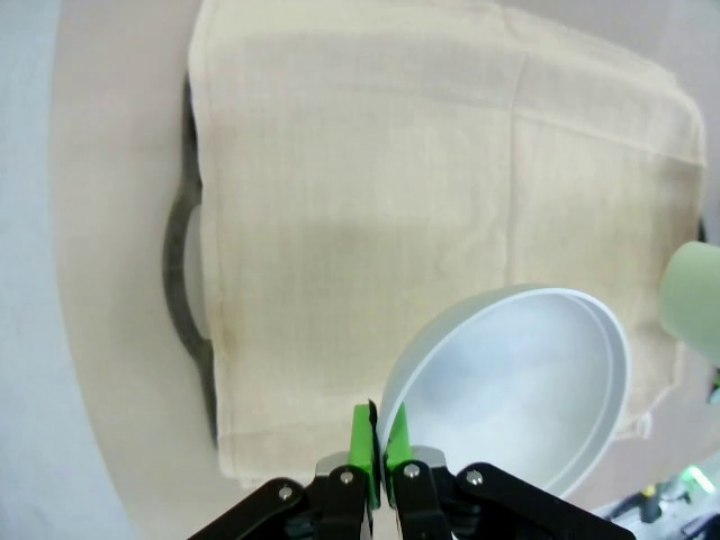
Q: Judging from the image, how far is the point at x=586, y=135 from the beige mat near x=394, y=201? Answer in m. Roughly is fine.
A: They're about 0.17m apart.
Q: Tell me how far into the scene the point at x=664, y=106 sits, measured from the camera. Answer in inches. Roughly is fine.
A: 11in or so.
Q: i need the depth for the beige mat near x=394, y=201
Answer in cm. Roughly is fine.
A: Roughly 25cm from the viewpoint.
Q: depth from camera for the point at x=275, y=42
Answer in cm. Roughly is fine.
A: It's 21cm away.
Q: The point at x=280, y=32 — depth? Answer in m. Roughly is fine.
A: I'd estimate 0.21m.
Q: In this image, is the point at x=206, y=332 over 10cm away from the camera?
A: Yes
